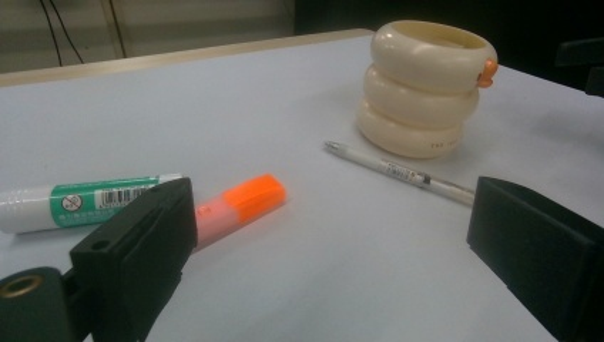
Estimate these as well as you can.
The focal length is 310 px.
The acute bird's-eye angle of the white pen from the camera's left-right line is 27°.
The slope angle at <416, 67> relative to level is 84°.
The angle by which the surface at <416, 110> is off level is 85°.
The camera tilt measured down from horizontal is 39°.
